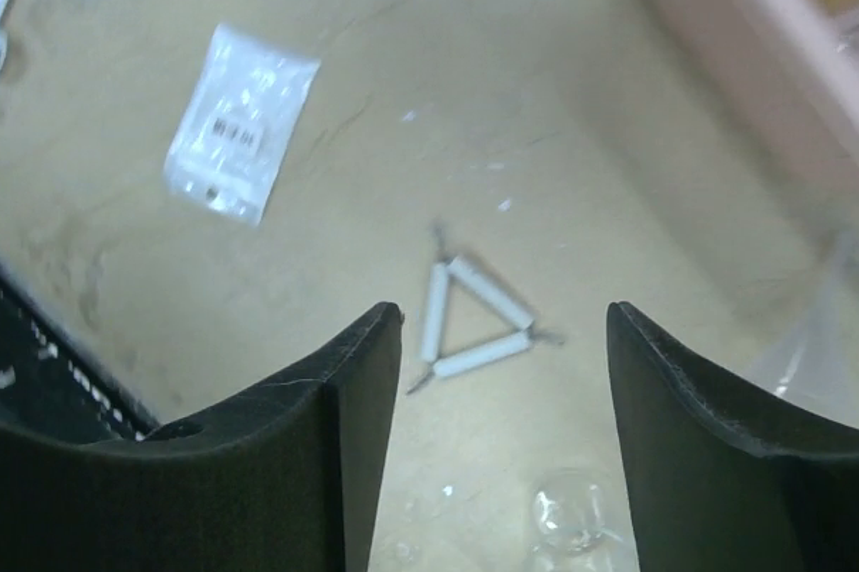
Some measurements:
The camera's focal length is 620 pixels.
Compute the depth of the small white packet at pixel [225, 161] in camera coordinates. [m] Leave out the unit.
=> 0.336
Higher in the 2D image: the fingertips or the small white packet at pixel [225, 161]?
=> the small white packet at pixel [225, 161]
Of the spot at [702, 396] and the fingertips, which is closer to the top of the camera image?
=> the fingertips
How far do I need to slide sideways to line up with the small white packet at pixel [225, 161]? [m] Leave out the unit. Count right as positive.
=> -0.154
